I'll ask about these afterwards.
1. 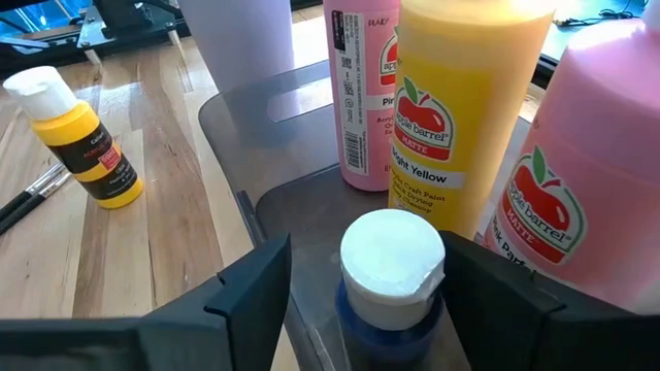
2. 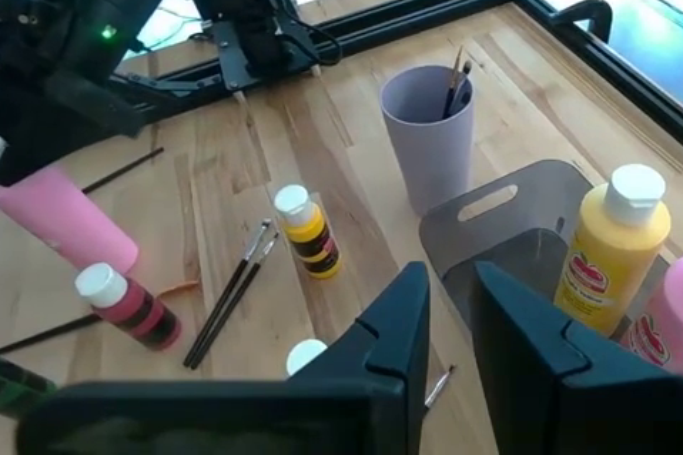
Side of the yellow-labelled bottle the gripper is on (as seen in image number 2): left
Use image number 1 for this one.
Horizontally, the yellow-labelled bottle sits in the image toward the left.
